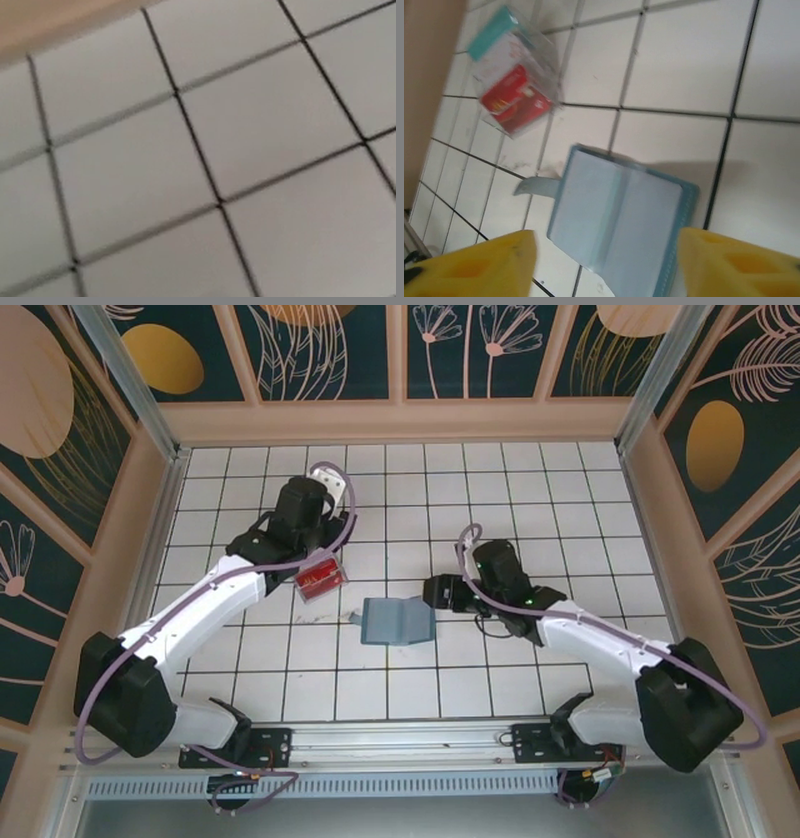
> Along the viewing direction, how far away is the spot at (179, 280)? Reply in plain English.
The depth is 337 mm.
> From the camera, how far is the spot at (363, 91)? Reply in plain English.
The spot at (363, 91) sits about 374 mm away.
> From the spot at (267, 95), how far is the spot at (258, 110)? Reply in plain English.
approx 14 mm
> From this vantage point, how far off is the spot at (52, 266)? Reply in plain English.
Somewhere near 367 mm.
> Quick one: depth of the spot at (268, 242)? Reply in plain English.
335 mm.
